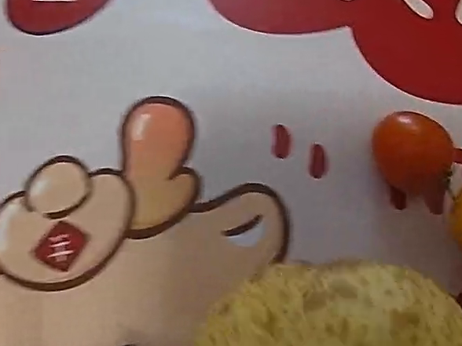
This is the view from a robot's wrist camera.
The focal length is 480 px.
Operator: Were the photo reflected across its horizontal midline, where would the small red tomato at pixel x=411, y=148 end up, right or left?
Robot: Right
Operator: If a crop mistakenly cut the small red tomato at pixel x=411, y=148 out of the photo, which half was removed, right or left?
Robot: Right
